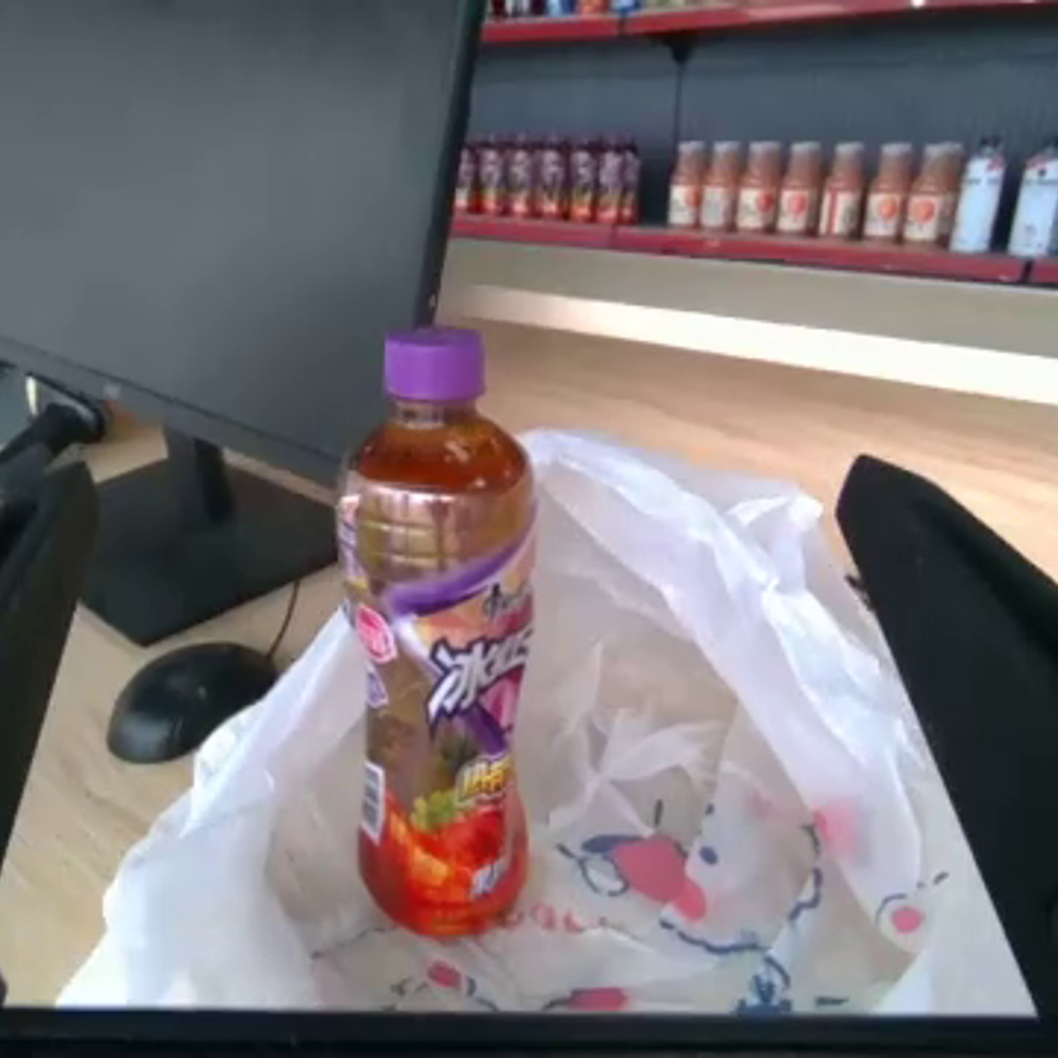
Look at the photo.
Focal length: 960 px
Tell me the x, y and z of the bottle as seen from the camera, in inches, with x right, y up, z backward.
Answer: (0.4, 0.5, -10.9)
